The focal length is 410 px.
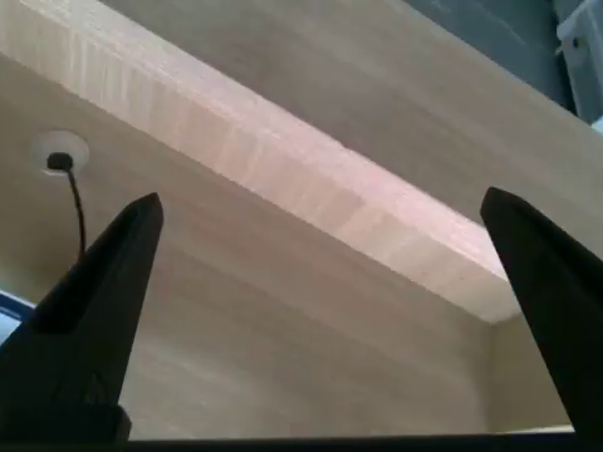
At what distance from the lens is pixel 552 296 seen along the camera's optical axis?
9.3cm

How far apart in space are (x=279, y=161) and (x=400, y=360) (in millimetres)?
277

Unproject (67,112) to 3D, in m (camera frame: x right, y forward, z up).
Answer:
(-0.264, 0.454, 0.129)

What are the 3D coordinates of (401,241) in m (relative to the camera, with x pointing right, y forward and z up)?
(0.121, 0.504, -0.019)

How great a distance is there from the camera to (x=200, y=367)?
15.35 inches

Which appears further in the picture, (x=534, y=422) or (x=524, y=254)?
(x=534, y=422)

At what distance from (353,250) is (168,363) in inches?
10.55

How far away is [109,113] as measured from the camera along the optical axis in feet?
1.562

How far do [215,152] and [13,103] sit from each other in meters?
0.220

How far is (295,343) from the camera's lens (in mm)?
447

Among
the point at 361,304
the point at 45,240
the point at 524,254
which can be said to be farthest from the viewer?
the point at 361,304

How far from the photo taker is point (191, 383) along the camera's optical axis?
14.96 inches

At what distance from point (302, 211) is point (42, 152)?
293mm

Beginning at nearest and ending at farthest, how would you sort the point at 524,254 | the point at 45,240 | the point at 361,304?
the point at 524,254 < the point at 45,240 < the point at 361,304

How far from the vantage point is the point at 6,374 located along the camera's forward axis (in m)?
0.064

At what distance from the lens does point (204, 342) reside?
15.87 inches

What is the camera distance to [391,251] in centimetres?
52.3

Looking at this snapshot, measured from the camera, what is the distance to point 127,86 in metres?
0.435

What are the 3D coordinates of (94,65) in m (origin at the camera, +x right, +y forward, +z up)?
(-0.219, 0.427, 0.170)

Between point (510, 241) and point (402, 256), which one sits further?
point (402, 256)

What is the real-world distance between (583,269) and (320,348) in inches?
15.39

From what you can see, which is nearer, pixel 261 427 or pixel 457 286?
pixel 261 427

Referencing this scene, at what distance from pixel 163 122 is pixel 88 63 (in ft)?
0.313
